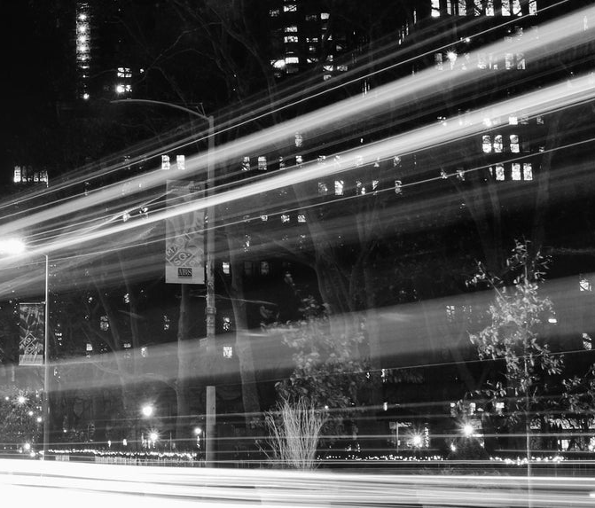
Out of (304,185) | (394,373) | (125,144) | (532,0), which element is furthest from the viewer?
(394,373)

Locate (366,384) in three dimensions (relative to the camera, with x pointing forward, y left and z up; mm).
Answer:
(40956, -2038, -3859)

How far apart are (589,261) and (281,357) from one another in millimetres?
14385

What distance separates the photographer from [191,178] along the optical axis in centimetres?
4440

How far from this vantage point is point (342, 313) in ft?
133

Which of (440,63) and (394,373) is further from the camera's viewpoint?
(394,373)

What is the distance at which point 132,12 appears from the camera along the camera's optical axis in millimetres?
39156

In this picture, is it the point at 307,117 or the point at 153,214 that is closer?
the point at 307,117

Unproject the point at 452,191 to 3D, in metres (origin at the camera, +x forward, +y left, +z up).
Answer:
(38.68, -4.35, 1.75)

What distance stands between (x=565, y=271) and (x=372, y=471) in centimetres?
2489

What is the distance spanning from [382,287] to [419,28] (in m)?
12.9

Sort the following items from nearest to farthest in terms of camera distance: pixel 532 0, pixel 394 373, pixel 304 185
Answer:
1. pixel 532 0
2. pixel 304 185
3. pixel 394 373

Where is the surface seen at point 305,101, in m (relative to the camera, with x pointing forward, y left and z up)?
(38.45, -0.22, 4.30)

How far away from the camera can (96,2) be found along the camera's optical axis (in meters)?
38.4

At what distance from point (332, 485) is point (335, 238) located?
12.9 metres

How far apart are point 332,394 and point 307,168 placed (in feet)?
21.7

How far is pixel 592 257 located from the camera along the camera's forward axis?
55.3m

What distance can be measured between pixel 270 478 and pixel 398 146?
10.2 meters

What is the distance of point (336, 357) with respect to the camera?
3977 cm

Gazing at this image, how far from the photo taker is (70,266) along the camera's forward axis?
59720 millimetres

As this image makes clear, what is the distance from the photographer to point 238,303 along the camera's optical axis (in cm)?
4200

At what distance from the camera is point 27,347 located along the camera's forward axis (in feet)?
224

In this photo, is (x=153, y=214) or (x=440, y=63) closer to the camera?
(x=440, y=63)
